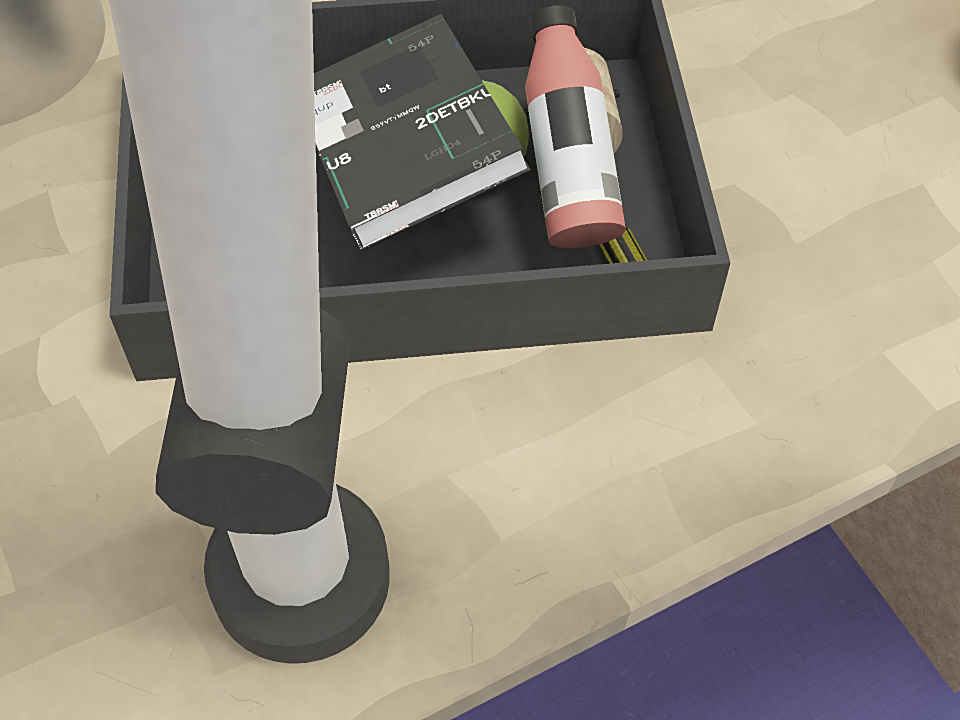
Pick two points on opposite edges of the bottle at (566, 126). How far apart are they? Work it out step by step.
True size ≈ 4.8 cm
Edges: (532, 132), (607, 120)
Size in the image = sqrt((607 - 532)^2 + (132 - 120)^2) = 76 px
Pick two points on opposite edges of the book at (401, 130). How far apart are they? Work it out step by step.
True size ≈ 11.6 cm
Edges: (325, 167), (487, 91)
Size in the image = sqrt((487 - 325)^2 + (167 - 91)^2) = 179 px
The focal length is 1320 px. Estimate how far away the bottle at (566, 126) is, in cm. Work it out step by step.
Distance from the camera = focal length * true size / size in the image = 1320 * 4.8 / 76 = 83.4 cm
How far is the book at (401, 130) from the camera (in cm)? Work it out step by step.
Distance from the camera = focal length * true size / size in the image = 1320 * 11.6 / 179 = 85.5 cm
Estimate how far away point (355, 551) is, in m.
0.76
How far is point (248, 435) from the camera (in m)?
0.57
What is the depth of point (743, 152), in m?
0.97
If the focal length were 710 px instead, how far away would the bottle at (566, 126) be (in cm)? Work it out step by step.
Distance from the camera = focal length * true size / size in the image = 710 * 4.8 / 76 = 44.8 cm
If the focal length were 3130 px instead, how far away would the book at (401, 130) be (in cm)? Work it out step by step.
Distance from the camera = focal length * true size / size in the image = 3130 * 11.6 / 179 = 202.8 cm
